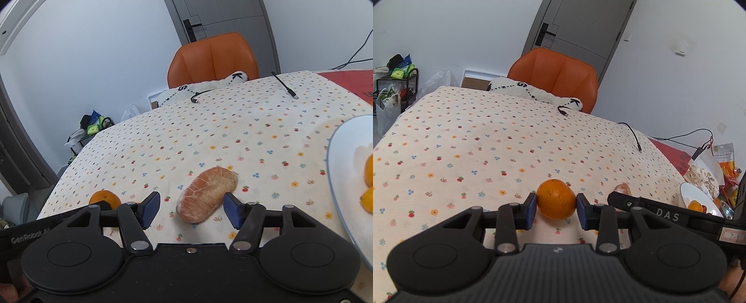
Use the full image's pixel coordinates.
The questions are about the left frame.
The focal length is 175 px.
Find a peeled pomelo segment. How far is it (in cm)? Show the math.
Pixel: (206, 194)
Edges: (193, 181), (220, 206)
Span in the image = √((220 - 193)² + (206 - 181)²) = 37 px
Actual span ≈ 3.6 cm
Distance = focal length × actual span / span in the image = 175 × 3.6 / 37 = 17.0 cm
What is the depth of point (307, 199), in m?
0.132
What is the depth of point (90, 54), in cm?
134.2
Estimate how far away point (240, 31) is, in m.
1.271
